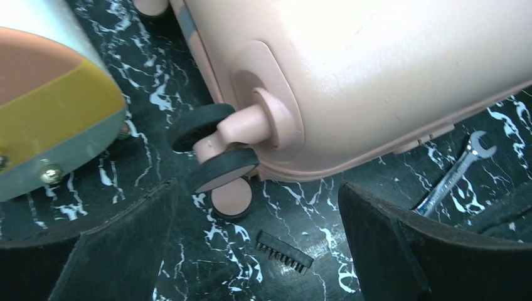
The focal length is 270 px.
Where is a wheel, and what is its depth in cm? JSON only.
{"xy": [196, 123], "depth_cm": 17.6}
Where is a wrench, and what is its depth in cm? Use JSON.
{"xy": [475, 153], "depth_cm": 40.6}
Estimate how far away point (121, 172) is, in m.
0.361
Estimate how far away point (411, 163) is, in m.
0.398
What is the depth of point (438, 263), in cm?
6.7
